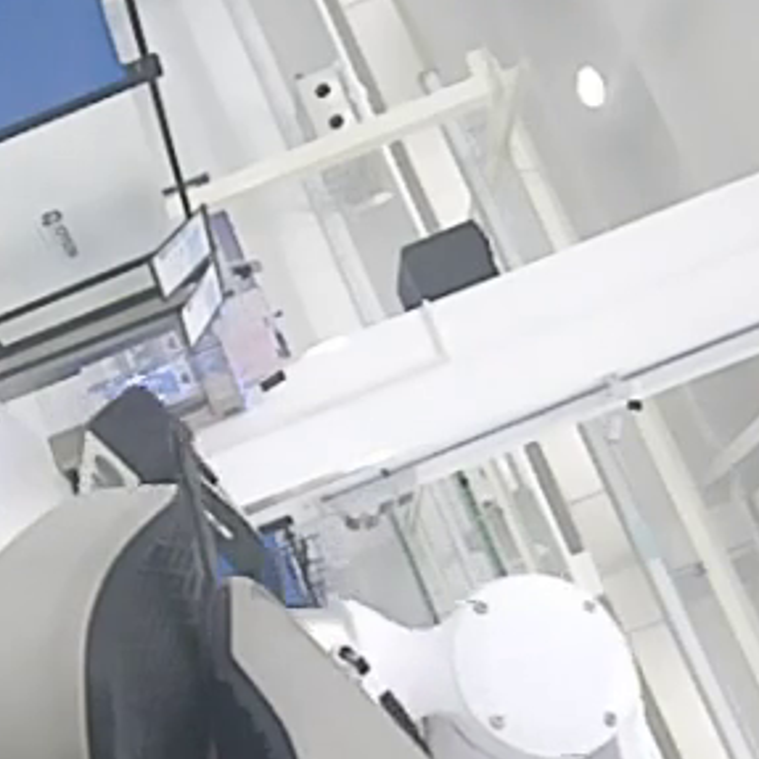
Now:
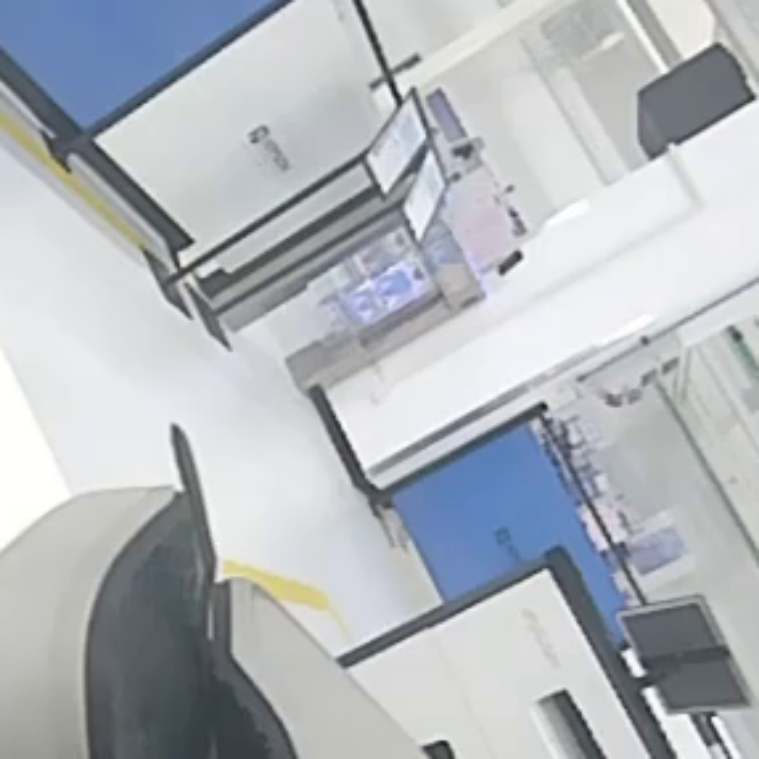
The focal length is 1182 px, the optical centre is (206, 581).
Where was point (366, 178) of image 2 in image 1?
[148, 279]
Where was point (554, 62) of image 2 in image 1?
[329, 207]
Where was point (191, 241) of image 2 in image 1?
out of view
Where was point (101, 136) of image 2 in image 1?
out of view
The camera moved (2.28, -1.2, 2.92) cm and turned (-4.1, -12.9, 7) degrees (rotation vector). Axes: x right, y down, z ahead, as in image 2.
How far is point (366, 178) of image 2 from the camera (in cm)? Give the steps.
In image 1: (148, 279)
Lens distortion: small
With the camera's turn undone = (148, 279) rotated by (4.1, 12.9, -7) degrees = (374, 176)
Disparity in x = 374 - 366 = 8 px, too small to triangulate
Depth ≈ 383.1 cm
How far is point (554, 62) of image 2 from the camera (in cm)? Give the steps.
In image 1: (329, 207)
Lens distortion: small
With the camera's turn undone = (329, 207) rotated by (4.1, 12.9, -7) degrees = (559, 61)
Disparity in x = 559 - 554 = 5 px, too small to triangulate
Depth ≈ 526.7 cm
